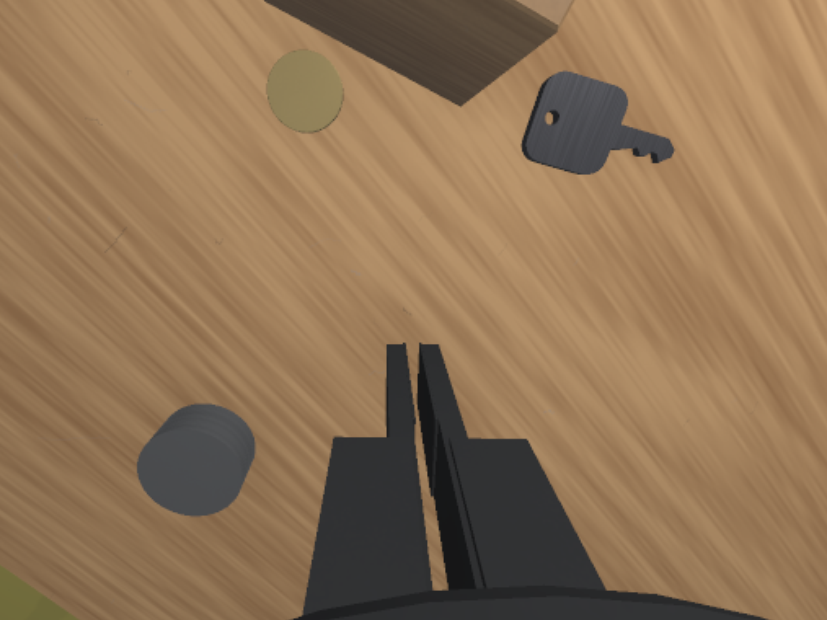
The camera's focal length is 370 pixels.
What's the offset between my fingertips and the coin seen at <305, 92>, per axis of my own frame?
[1] left by 3.1 centimetres / down by 8.3 centimetres / forward by 1.0 centimetres
[2] left by 3.1 centimetres / up by 8.3 centimetres / forward by 1.0 centimetres
[3] right by 3.1 centimetres / up by 8.3 centimetres / forward by 1.0 centimetres
[4] right by 3.1 centimetres / down by 8.3 centimetres / forward by 1.0 centimetres
Answer:
[2] left by 3.1 centimetres / up by 8.3 centimetres / forward by 1.0 centimetres
In your own frame, how far and which ways do you need to move to touch the cap seen at <198, 460>?
[1] right by 6.9 centimetres / down by 2.9 centimetres / back by 0.6 centimetres
[2] left by 6.9 centimetres / down by 2.9 centimetres / back by 0.6 centimetres
[3] right by 6.9 centimetres / up by 2.9 centimetres / back by 0.6 centimetres
[4] left by 6.9 centimetres / up by 2.9 centimetres / back by 0.6 centimetres
Answer:
[2] left by 6.9 centimetres / down by 2.9 centimetres / back by 0.6 centimetres
You're looking through the wrist camera. How would you move to aim straight at the key?
[1] right by 4.8 centimetres / up by 7.4 centimetres
[2] left by 4.8 centimetres / down by 7.4 centimetres
[3] left by 4.8 centimetres / up by 7.4 centimetres
[4] right by 4.8 centimetres / down by 7.4 centimetres
Answer:
[1] right by 4.8 centimetres / up by 7.4 centimetres
What is the two-direction offset between the gripper axis and pixel <181, 563>?
[1] right by 9.0 centimetres / up by 9.2 centimetres
[2] left by 9.0 centimetres / up by 9.2 centimetres
[3] right by 9.0 centimetres / down by 9.2 centimetres
[4] left by 9.0 centimetres / down by 9.2 centimetres
Answer:
[4] left by 9.0 centimetres / down by 9.2 centimetres
How much lateral travel brings the tool tip in line with pixel <159, 397>?
[1] left by 8.8 centimetres
[2] right by 8.8 centimetres
Answer:
[1] left by 8.8 centimetres
Along the gripper's forward direction, how far do the fingertips have left to the key? Report lengths in cm.
Answer:
0.9 centimetres
